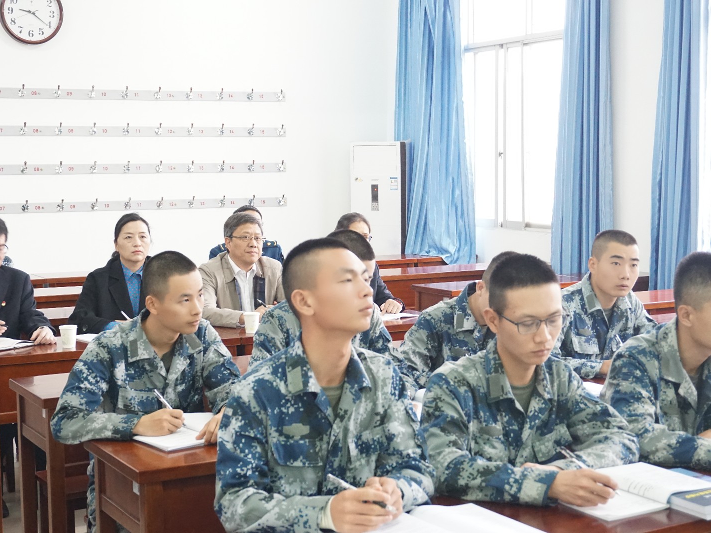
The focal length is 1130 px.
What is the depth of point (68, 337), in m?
4.797
